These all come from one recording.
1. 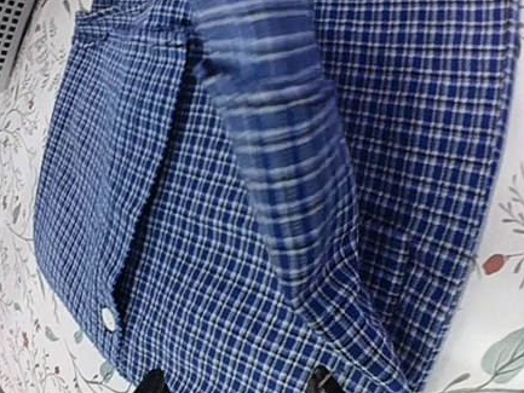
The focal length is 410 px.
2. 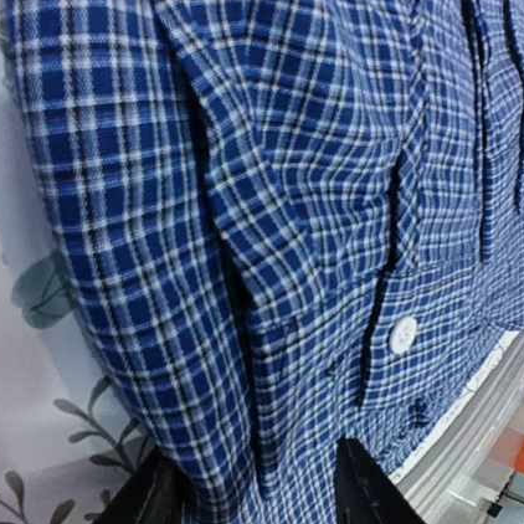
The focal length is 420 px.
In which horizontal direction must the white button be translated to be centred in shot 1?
right
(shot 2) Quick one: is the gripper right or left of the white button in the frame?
left
